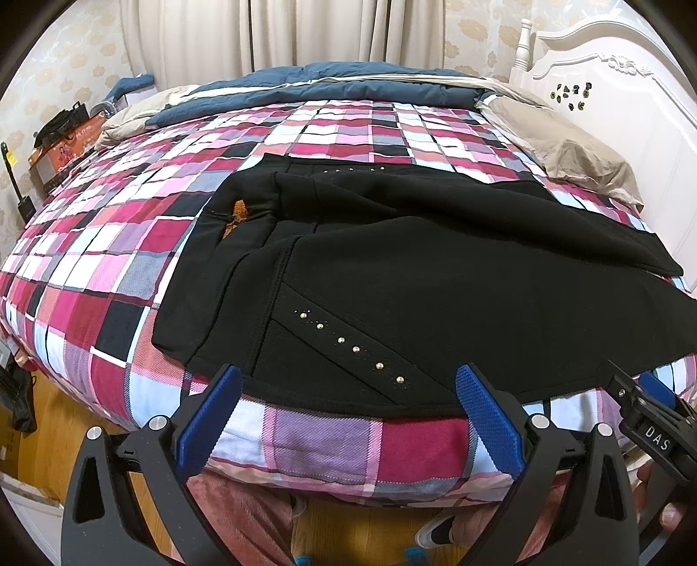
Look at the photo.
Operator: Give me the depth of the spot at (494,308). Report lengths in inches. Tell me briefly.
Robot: Estimated at 7 inches.
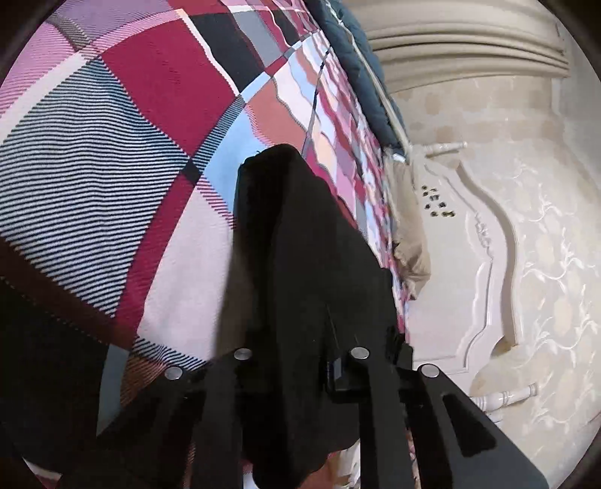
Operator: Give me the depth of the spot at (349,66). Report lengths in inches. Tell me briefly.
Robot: Estimated at 21 inches.
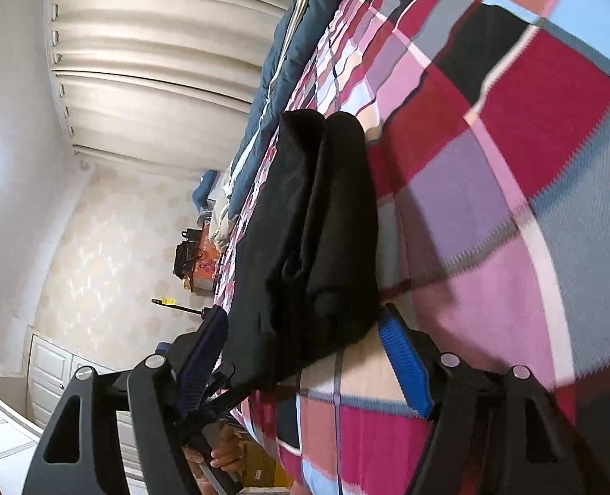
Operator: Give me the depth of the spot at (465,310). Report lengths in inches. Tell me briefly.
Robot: Estimated at 3 inches.
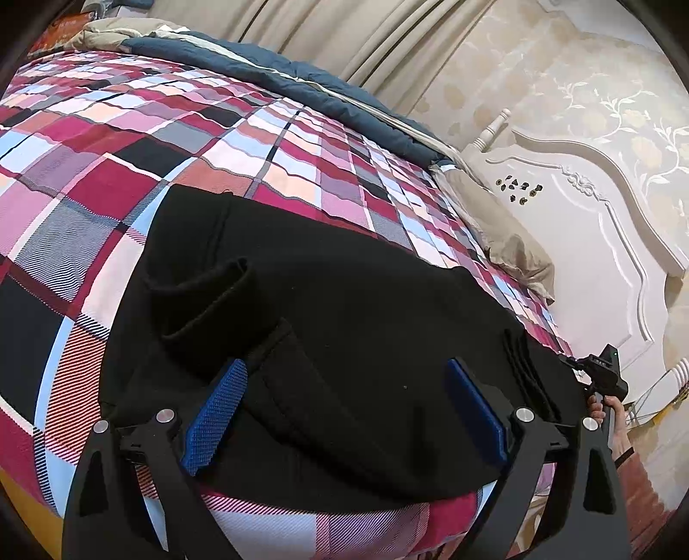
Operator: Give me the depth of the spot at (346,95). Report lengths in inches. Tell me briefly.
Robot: Estimated at 27 inches.
